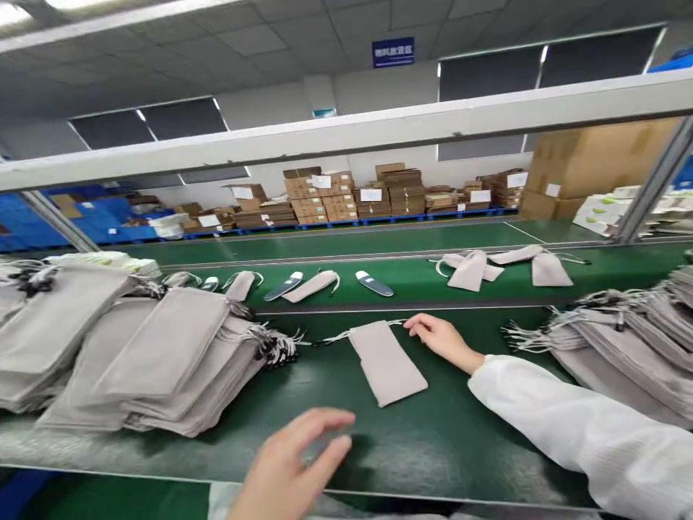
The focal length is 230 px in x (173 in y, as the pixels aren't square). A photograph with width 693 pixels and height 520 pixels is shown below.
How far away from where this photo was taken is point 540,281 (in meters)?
0.559

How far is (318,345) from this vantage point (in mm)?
481

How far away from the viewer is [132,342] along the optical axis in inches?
13.92

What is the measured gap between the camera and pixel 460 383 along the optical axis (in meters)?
0.341

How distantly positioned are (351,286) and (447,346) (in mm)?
358

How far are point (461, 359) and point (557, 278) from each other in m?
0.440

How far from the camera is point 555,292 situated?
0.532 m

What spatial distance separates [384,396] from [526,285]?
20.59 inches

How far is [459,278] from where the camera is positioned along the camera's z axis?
0.601 m

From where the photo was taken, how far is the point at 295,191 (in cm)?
351.2

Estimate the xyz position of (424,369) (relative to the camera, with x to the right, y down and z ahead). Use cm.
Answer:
(13.4, 24.7, 37.5)

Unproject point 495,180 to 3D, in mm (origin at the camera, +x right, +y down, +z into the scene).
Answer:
(2650, -1876, 3795)

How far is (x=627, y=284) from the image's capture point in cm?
53.2

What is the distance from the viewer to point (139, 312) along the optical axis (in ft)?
1.298

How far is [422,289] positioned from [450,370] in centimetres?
28.3

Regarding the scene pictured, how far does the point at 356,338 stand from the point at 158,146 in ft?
1.830

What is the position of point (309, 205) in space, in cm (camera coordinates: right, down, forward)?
(-55.6, -111.1, 360.4)

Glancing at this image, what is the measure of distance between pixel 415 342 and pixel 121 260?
117.5 centimetres
